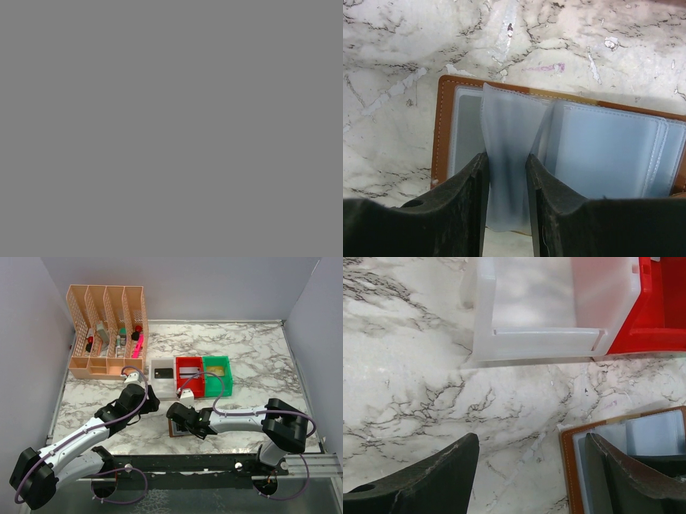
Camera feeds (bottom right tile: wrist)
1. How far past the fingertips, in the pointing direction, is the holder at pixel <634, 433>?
3.1 inches
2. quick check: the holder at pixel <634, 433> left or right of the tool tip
right
